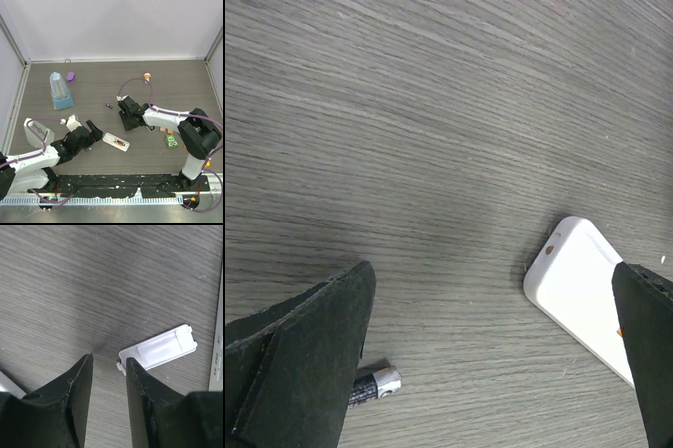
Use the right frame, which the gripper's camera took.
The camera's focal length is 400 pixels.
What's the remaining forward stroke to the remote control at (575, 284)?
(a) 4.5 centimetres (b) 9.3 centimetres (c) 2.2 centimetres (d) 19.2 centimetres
c
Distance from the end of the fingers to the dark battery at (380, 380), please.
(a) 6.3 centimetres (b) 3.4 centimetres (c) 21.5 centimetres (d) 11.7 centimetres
a
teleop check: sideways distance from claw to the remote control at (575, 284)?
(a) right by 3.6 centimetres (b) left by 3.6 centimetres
a
